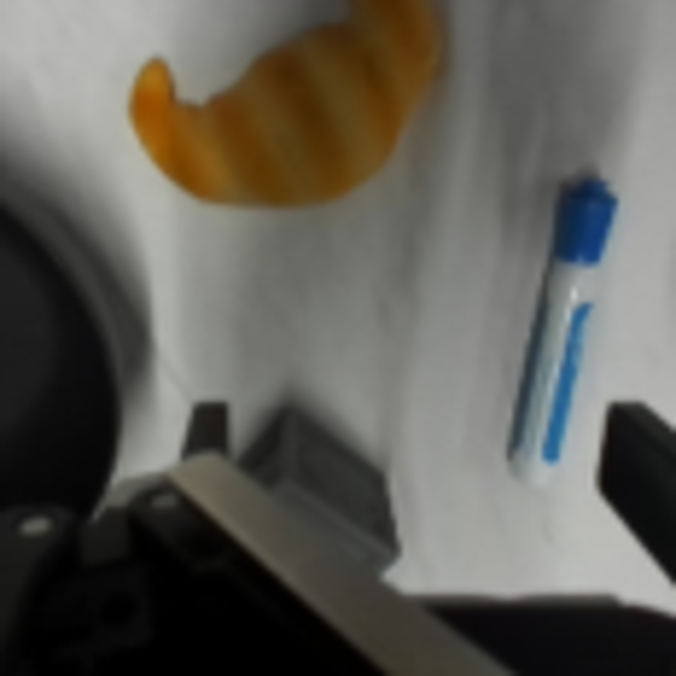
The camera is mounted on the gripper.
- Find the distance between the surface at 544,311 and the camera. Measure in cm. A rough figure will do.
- Estimated at 28 cm.
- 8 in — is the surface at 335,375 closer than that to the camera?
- No.
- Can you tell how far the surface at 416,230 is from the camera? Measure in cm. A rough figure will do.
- Depth: 27 cm.
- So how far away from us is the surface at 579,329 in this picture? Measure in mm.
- Close to 277 mm.
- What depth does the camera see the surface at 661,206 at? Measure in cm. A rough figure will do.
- Around 27 cm.
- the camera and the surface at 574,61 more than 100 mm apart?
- Yes.
